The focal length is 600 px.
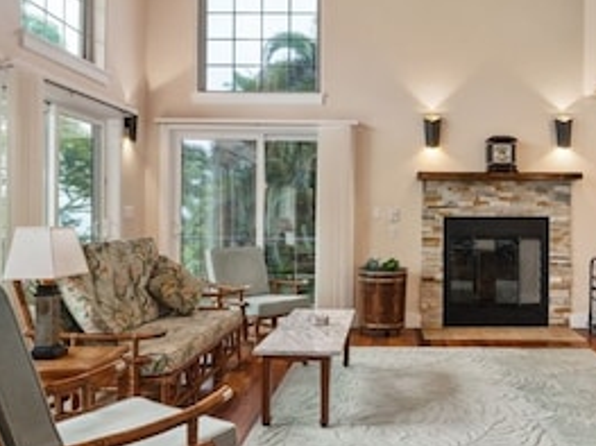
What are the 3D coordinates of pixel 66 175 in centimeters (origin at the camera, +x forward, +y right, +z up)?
(545, -193, 41)

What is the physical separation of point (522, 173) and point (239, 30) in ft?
11.3

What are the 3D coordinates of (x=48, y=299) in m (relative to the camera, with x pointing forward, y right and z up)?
(2.90, -1.10, -0.35)

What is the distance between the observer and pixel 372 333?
587cm

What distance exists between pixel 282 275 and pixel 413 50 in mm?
2795

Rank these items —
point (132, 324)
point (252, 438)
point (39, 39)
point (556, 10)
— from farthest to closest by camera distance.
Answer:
1. point (556, 10)
2. point (39, 39)
3. point (132, 324)
4. point (252, 438)

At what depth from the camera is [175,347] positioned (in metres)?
3.41

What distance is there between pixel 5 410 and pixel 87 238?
434 centimetres

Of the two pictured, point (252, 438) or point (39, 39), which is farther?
point (39, 39)

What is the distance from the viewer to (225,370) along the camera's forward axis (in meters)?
4.43

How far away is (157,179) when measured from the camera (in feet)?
21.7

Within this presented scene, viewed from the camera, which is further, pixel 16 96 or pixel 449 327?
pixel 449 327

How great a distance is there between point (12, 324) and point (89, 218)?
14.4 ft

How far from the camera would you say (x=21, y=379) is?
163 cm

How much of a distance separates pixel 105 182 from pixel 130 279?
2121mm

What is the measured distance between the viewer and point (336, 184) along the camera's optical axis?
243 inches

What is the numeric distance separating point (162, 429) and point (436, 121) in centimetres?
499

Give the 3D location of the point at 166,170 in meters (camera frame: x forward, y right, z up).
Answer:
(6.60, -1.34, 0.55)

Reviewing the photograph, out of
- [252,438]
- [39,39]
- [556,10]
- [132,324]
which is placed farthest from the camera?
[556,10]

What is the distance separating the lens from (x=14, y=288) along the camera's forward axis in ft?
11.7

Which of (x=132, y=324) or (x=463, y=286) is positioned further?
(x=463, y=286)

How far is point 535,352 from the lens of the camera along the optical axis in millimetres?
4822

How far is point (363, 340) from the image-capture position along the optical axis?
18.2 feet
